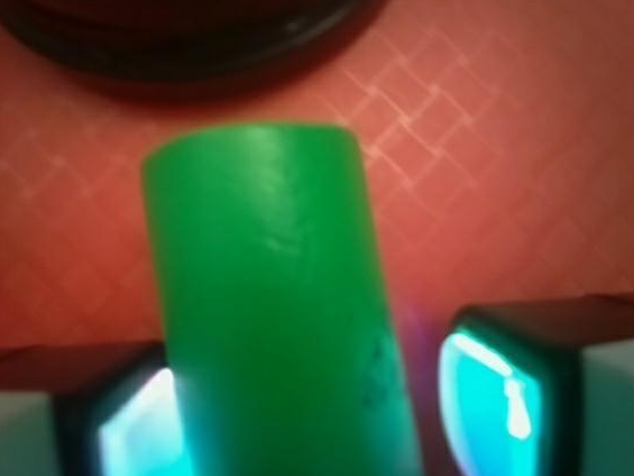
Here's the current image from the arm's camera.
The spot at pixel (54, 180) lies at roughly 6 cm from the camera.
Seen from the camera, the spot at pixel (425, 289) lies at a depth of 7 cm.
The camera is separated from the spot at pixel (405, 141) by 7 cm.
The actual distance between the spot at pixel (547, 217) and the spot at pixel (405, 141) is close to 3 cm.
The estimated distance from the spot at pixel (409, 279) to the spot at pixel (54, 180) is 7 cm.
